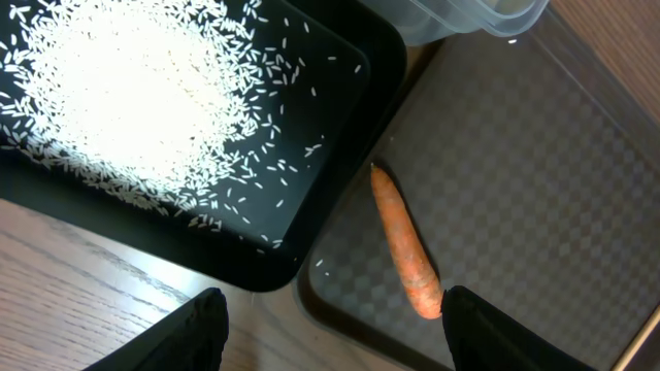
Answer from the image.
From this vantage point, how far off is the black bin at (340, 155)?
Options: 24.0 centimeters | 13.3 centimeters
-> 24.0 centimeters
Left/right offset of the black bin at (340, 155) with respect to the end effector (cm)?
-> 0.6 centimeters to the right
